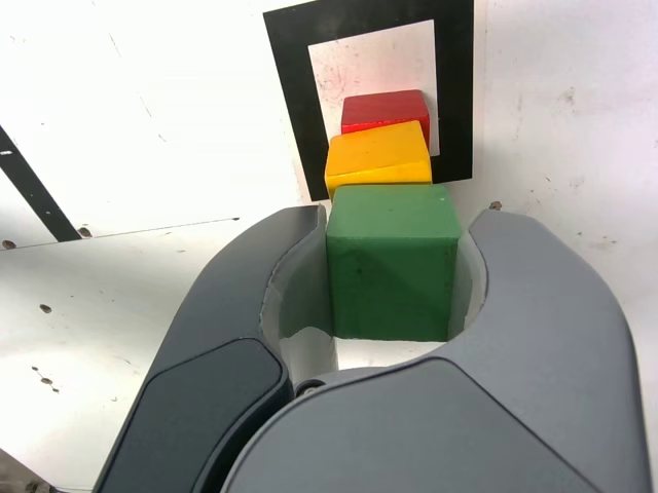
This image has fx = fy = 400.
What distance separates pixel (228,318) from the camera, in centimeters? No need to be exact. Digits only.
8
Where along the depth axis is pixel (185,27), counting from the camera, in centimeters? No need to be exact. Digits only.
20
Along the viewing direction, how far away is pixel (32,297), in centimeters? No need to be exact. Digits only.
32
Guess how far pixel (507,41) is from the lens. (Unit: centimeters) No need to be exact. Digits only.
19
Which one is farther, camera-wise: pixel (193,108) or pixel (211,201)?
pixel (211,201)
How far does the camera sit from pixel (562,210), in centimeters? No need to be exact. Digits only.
25
